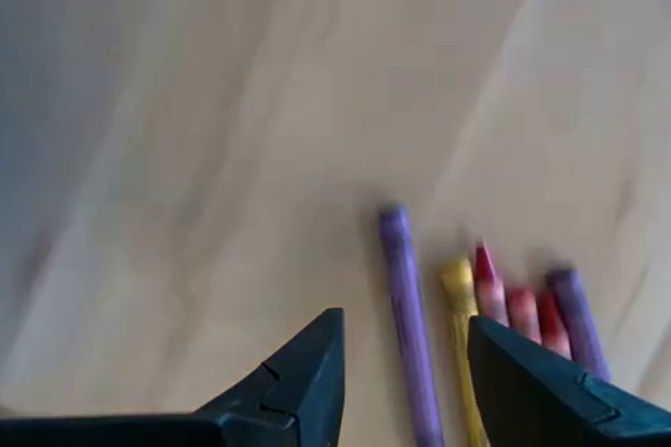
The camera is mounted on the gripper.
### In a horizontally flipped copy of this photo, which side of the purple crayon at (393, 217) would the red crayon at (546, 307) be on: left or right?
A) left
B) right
A) left

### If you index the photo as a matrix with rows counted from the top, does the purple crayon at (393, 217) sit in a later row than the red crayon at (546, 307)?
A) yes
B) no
B) no

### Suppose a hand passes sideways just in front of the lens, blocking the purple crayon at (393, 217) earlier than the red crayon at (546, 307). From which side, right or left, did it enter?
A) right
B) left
B) left

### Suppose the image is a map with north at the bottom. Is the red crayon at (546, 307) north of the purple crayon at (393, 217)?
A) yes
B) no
A) yes

